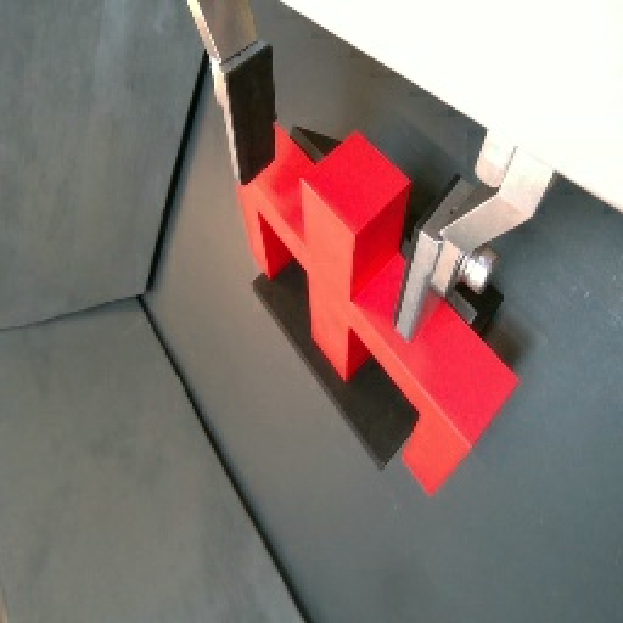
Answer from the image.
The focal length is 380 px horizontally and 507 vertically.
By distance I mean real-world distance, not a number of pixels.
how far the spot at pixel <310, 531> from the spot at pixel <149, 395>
It's about 18.9 centimetres.

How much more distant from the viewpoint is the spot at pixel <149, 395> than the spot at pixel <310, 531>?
Approximately 8.3 centimetres.

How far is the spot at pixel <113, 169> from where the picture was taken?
Maybe 34.5 centimetres.

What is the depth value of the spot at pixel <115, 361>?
It's 39.1 centimetres away.

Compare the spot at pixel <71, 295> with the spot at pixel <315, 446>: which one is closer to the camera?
That would be the spot at pixel <315, 446>.

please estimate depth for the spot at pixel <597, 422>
It's roughly 17.1 centimetres from the lens.

